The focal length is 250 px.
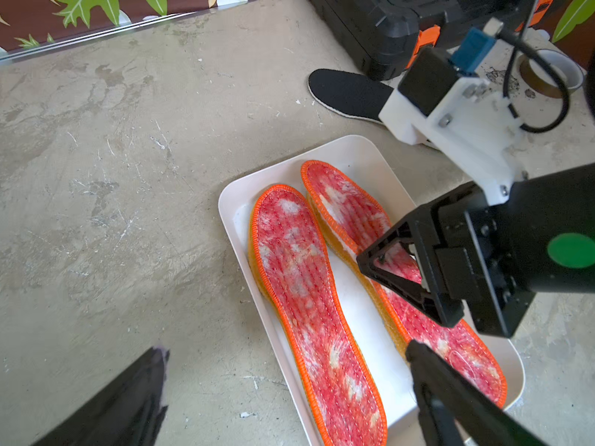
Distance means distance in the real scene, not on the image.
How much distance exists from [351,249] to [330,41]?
1.151 feet

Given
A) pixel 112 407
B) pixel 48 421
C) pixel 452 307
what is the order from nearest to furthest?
pixel 112 407
pixel 452 307
pixel 48 421

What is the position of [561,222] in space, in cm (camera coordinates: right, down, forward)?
(11.5, 0.0, 11.2)

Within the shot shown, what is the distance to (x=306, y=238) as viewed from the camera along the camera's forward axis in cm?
25.4

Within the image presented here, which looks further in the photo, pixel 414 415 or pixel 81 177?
pixel 81 177

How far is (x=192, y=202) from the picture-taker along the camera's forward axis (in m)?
0.287

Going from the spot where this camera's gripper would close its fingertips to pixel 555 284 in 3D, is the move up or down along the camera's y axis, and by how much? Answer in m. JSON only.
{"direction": "up", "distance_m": 0.023}

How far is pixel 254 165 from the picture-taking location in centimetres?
31.2

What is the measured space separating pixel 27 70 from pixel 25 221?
0.231m

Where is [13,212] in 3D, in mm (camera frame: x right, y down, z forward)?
(-310, -11, 266)

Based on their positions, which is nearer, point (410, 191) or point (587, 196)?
point (587, 196)

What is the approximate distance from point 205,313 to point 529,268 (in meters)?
0.245

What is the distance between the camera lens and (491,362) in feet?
0.707

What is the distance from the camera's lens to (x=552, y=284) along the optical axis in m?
0.118

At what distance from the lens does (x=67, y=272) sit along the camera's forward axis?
0.248 metres

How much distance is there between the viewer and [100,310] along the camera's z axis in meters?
0.239

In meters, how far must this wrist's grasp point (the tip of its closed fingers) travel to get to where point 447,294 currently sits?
0.100

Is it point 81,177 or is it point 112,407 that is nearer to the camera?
point 112,407

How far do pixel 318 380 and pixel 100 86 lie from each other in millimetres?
438

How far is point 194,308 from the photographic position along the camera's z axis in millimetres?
247

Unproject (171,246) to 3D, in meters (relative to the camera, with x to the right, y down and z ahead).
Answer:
(-0.136, 0.023, 0.267)

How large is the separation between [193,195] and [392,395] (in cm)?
28.1

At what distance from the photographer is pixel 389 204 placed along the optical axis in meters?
0.292

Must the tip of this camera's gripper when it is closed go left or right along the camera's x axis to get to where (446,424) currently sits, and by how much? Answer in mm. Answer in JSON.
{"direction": "right", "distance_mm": 50}

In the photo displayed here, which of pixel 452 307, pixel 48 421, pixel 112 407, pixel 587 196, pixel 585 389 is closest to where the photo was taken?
pixel 112 407

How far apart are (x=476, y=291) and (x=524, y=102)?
42.9 centimetres

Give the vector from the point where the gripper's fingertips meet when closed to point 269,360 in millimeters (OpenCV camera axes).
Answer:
(-25, 72, 140)
